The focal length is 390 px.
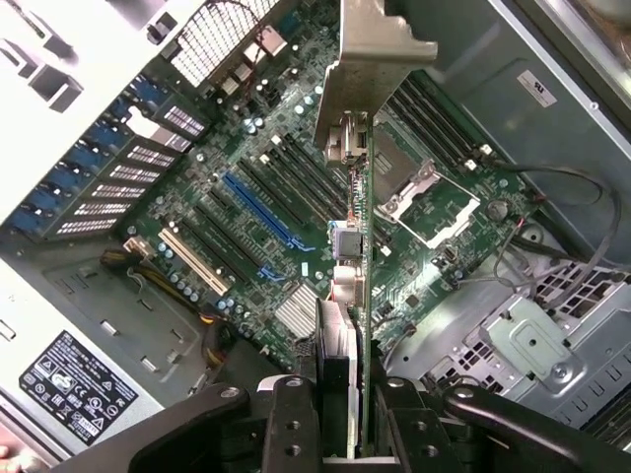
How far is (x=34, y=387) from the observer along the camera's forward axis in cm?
25.1

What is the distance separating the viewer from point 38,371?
25.0 cm

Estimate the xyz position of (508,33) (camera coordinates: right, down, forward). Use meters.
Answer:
(0.124, -0.133, 0.246)

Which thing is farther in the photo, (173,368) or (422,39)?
(422,39)

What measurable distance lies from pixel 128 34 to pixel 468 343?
0.473 metres

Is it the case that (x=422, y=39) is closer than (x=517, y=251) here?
Yes

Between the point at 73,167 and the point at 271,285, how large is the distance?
0.657ft

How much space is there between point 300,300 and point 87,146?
225mm

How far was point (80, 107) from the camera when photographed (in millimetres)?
230

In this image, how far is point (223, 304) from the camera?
38.6cm

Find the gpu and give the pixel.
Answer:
(360, 246)

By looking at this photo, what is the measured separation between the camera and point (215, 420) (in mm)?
91

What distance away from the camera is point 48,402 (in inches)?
9.91

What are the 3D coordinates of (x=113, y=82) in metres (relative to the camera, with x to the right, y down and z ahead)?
(-0.119, -0.095, 0.228)

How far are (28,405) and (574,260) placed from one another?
484 mm

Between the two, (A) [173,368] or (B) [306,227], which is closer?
(A) [173,368]

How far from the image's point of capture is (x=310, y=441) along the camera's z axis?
78 millimetres

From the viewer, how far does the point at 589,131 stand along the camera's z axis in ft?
0.835
